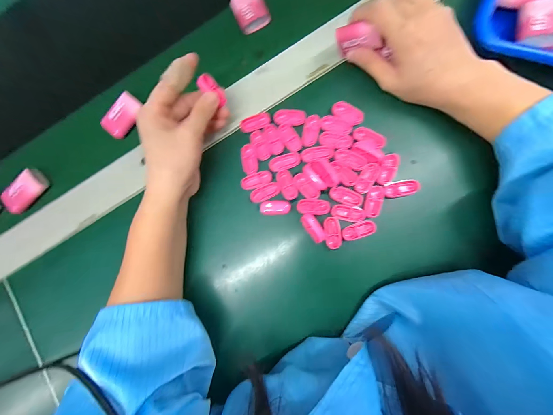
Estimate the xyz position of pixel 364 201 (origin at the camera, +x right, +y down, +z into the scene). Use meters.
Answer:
(0.094, -0.007, 0.250)

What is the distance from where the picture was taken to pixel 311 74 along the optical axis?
0.893 feet

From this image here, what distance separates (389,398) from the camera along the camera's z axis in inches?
7.04

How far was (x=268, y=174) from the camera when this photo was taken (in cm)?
26.5

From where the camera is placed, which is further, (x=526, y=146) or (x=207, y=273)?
(x=207, y=273)

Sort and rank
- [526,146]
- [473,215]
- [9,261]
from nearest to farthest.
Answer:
[526,146] < [473,215] < [9,261]

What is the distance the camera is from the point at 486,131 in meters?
0.22

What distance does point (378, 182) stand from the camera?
250mm

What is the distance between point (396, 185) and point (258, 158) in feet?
0.50

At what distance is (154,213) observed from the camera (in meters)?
0.21

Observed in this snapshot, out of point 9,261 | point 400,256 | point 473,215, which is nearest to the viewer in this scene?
point 473,215

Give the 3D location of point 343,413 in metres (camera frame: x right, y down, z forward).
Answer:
(0.046, 0.142, 0.162)

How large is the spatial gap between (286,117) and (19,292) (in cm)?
38.9

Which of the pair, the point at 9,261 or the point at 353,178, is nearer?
the point at 353,178

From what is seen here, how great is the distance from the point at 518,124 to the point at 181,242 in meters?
0.33

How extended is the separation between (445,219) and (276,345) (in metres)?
0.24

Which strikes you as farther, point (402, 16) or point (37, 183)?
point (37, 183)

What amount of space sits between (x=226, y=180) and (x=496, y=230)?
29.9cm

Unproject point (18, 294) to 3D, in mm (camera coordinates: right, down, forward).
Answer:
(-319, 108, 291)

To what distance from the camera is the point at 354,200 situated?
250 mm

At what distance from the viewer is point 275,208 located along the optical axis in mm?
258

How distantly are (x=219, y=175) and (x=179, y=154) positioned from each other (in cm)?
9.2

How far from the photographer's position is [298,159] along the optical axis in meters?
0.26
